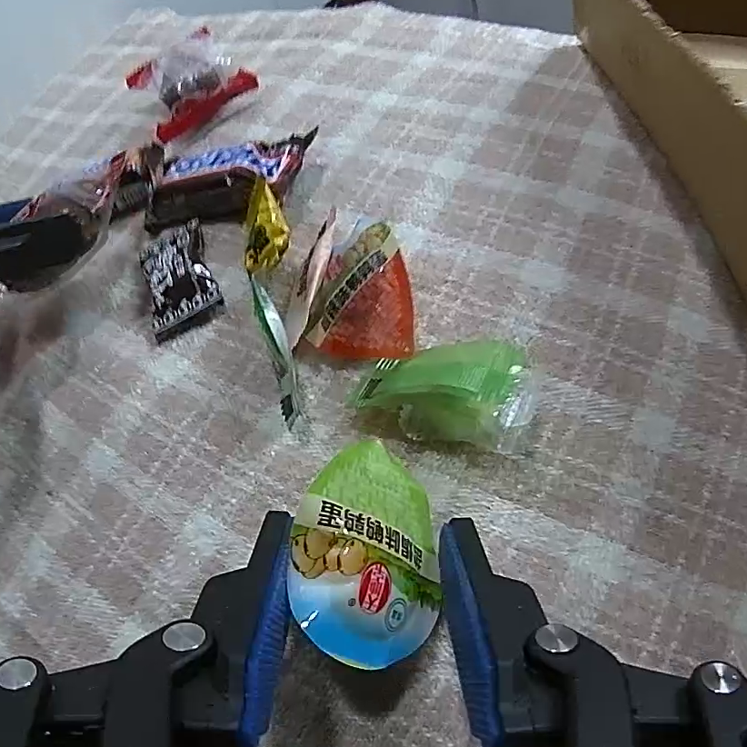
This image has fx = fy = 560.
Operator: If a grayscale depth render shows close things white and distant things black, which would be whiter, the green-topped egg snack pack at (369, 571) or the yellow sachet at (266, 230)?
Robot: the green-topped egg snack pack
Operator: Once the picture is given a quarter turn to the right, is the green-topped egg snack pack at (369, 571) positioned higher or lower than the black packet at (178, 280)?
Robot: lower
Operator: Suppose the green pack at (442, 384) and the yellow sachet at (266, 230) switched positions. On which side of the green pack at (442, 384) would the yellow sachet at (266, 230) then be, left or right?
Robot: right
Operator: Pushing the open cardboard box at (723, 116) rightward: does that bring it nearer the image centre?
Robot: no
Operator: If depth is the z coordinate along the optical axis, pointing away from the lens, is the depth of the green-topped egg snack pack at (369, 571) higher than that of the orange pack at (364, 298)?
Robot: no
